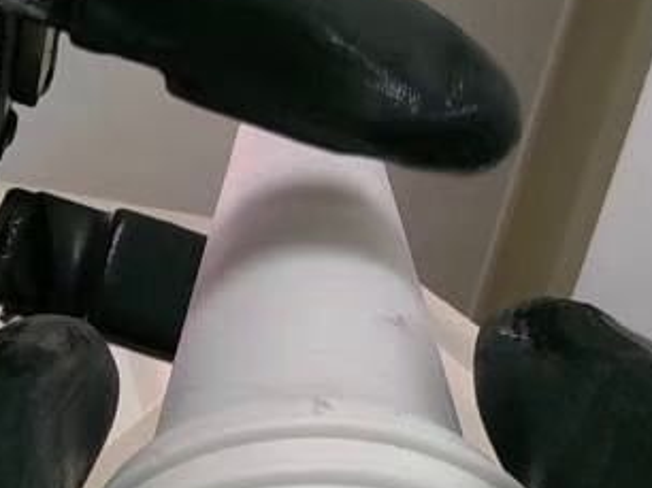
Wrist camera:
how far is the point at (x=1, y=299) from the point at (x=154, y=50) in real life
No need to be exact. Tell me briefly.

6 cm or so.

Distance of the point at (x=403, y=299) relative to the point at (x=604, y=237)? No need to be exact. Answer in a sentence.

It's about 57 cm.

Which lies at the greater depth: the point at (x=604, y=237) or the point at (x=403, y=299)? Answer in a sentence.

The point at (x=604, y=237) is the more distant one.

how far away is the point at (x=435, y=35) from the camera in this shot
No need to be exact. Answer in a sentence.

That's 10 cm.

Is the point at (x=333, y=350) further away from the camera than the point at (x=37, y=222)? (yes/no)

no

